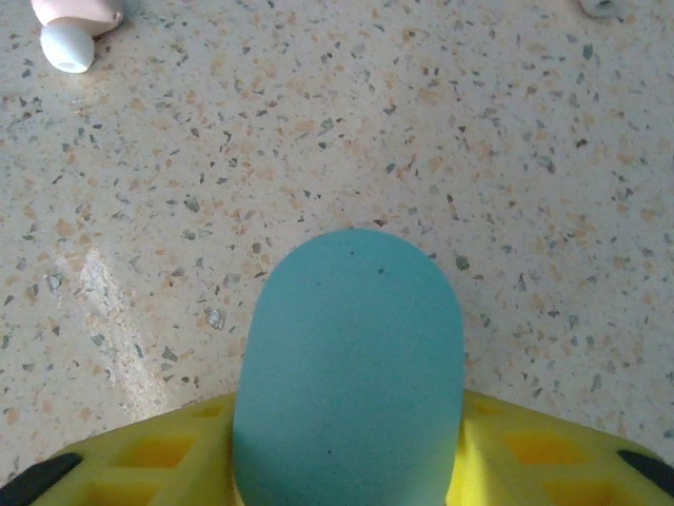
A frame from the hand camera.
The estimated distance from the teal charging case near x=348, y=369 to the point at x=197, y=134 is 76 mm.
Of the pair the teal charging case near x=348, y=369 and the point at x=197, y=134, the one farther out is the point at x=197, y=134.
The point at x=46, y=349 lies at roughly 98 mm from the camera.
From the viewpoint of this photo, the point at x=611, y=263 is 104 mm away.
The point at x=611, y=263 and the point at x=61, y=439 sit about 139 mm from each other.
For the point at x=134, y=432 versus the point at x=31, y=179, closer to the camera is the point at x=134, y=432.
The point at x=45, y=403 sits 95 mm from the camera.
